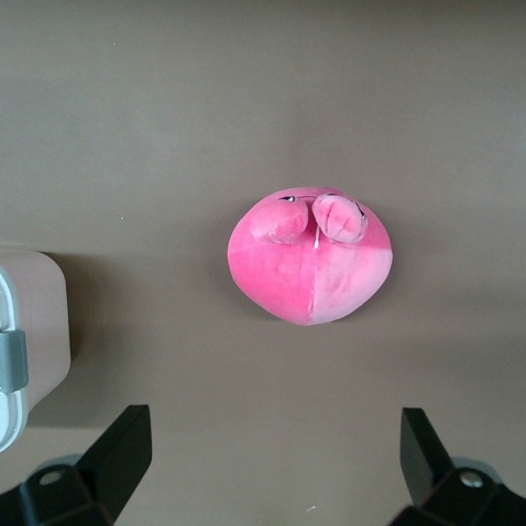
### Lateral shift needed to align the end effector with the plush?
1.4 centimetres right, approximately.

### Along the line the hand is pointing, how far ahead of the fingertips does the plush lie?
The plush is 26.6 centimetres ahead.

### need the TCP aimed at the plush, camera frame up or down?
Camera frame says up.

